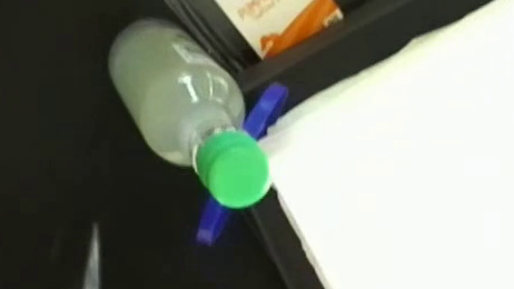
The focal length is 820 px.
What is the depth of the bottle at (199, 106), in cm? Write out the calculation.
Real span ≈ 4.5 cm
Edge pixels: (154, 152), (230, 76)
Apparent span = √((230 − 154)² + (152 − 76)²) = 107 px
Depth = focal length × real span / apparent span = 820 × 4.5 / 107 = 34.5 cm
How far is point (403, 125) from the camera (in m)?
0.39
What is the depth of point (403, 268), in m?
0.42
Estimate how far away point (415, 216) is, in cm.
40.9
